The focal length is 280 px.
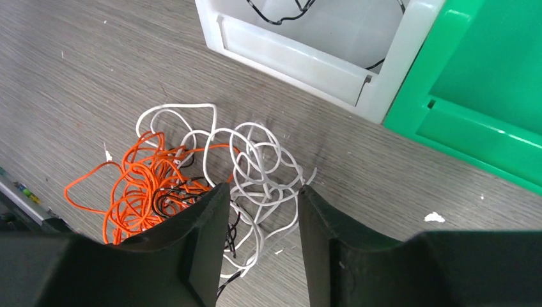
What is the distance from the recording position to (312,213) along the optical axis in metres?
0.100

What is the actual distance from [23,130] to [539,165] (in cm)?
45.5

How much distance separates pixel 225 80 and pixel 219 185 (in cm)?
10.5

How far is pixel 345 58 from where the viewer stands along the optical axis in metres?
0.176

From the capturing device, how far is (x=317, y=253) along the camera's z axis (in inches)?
3.18

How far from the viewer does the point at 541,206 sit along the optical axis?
0.146 metres

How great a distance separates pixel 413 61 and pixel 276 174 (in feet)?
0.386

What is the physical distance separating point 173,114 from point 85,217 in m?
0.161

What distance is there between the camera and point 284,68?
6.18 inches

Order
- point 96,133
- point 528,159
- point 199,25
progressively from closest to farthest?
point 528,159, point 199,25, point 96,133

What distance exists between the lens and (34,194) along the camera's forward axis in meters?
0.323

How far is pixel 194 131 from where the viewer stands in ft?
0.731

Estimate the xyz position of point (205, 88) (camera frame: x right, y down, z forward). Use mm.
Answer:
(-50, -55, 221)

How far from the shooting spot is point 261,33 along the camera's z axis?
0.153 meters

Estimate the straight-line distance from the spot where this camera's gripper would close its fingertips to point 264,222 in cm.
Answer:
6.7

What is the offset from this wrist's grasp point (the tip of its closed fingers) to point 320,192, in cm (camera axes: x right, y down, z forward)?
(4.0, 0.7, 4.2)

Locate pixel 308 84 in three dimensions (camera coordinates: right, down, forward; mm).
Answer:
(23, -40, 154)

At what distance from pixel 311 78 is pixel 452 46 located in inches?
2.67

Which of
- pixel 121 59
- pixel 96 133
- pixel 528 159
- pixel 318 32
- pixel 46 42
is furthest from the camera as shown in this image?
pixel 46 42

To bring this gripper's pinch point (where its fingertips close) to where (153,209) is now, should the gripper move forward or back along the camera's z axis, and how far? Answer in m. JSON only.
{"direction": "forward", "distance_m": 0.025}

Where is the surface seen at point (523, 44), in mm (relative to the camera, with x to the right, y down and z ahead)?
(132, -58, 142)

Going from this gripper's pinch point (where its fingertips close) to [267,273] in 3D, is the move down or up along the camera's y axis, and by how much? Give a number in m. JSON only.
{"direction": "down", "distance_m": 0.071}

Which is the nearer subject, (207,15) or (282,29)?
(207,15)

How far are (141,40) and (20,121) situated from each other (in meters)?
0.207

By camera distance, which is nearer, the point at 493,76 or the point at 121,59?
the point at 493,76

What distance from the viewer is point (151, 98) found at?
0.801 feet

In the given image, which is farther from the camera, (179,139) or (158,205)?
(179,139)
